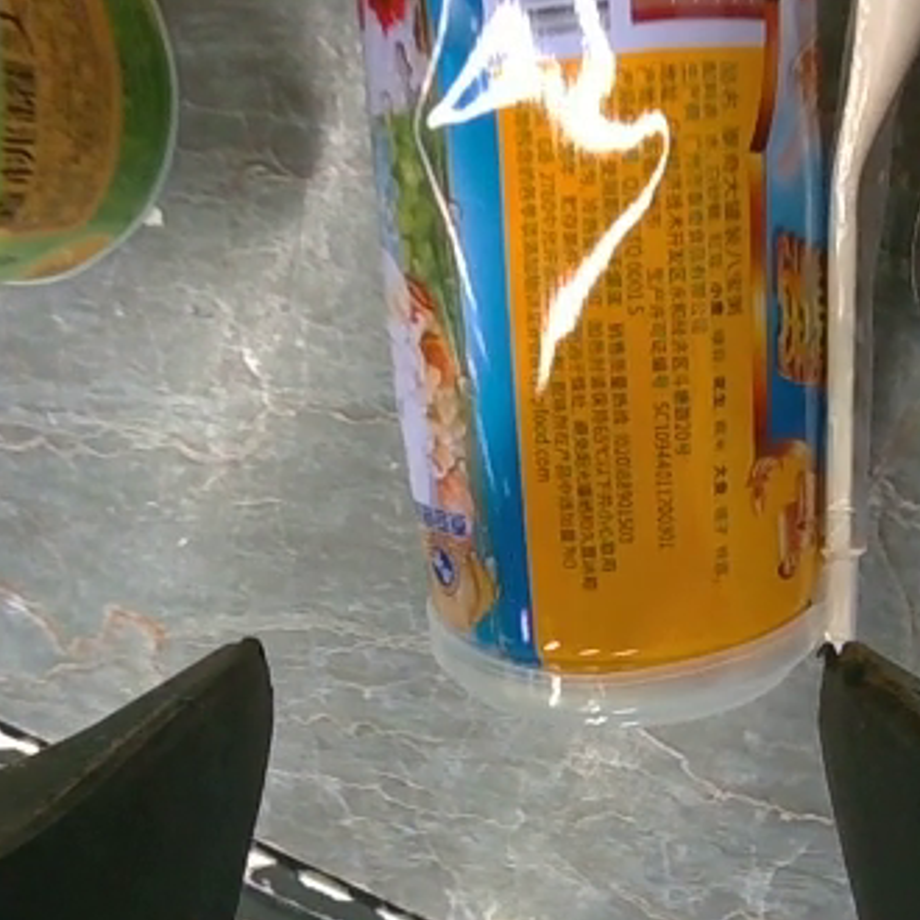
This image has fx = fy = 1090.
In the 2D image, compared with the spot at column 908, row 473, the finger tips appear lower.
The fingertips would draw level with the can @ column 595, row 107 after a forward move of 46 millimeters.
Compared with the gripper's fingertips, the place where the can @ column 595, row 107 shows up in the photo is higher.
